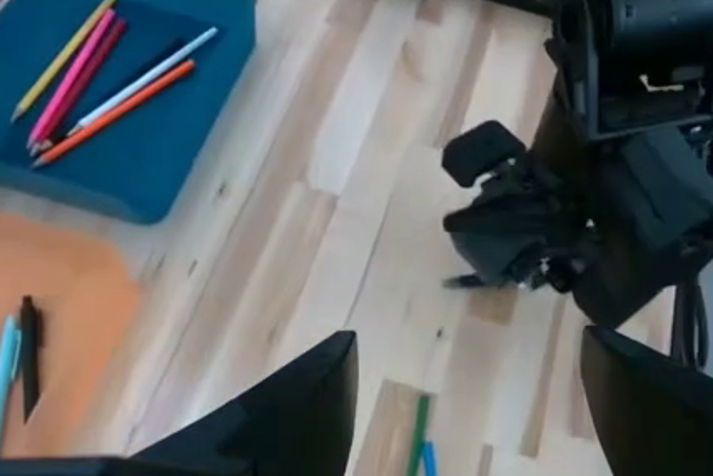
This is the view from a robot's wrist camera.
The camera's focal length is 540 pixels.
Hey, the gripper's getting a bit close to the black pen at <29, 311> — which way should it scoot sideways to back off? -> Right.
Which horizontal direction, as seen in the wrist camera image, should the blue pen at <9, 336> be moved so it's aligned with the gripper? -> Right.
